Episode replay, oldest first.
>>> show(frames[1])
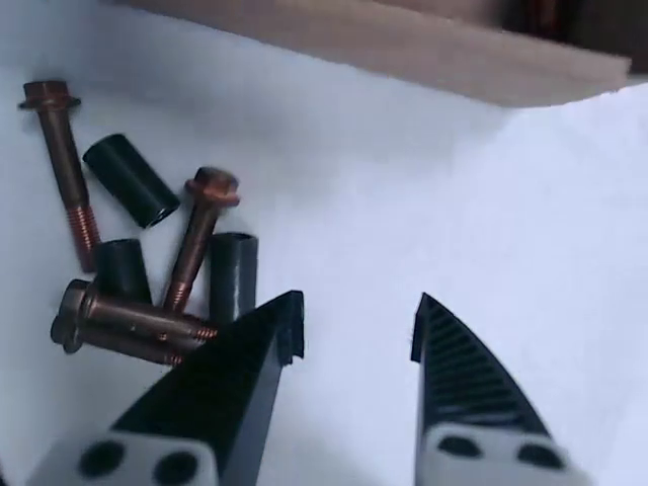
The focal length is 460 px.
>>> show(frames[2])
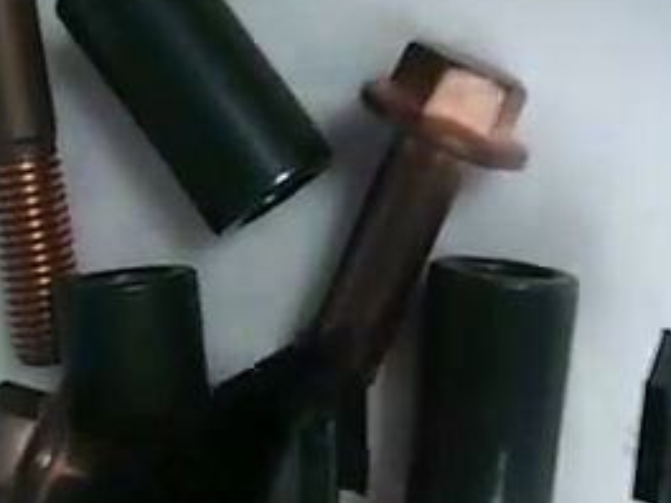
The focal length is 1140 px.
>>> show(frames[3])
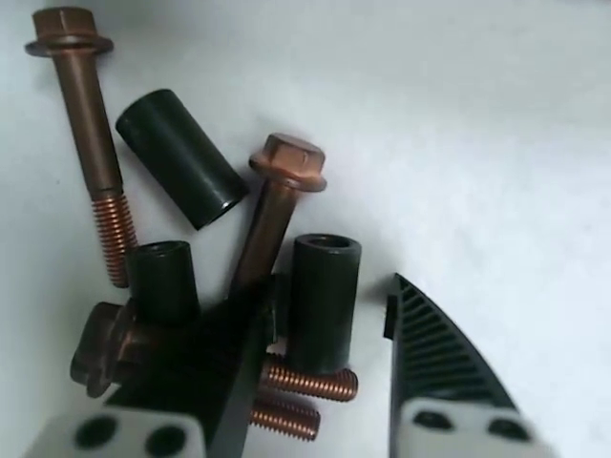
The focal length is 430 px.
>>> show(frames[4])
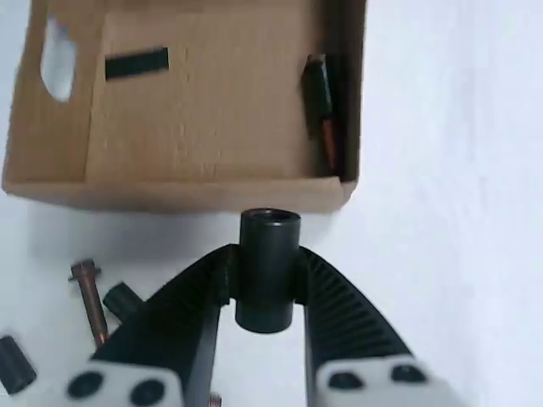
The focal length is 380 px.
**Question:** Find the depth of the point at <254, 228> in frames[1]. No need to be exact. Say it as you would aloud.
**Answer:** eighteen centimetres

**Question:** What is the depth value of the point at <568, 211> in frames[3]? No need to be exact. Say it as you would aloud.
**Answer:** twelve centimetres

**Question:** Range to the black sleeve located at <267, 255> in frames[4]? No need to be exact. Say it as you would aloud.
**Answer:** thirteen centimetres

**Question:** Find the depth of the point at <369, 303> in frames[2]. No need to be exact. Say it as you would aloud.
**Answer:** fourteen centimetres

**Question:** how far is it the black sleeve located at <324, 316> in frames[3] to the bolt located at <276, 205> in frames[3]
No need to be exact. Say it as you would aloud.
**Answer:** three centimetres

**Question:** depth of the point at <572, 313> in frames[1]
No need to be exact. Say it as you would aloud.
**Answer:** eighteen centimetres

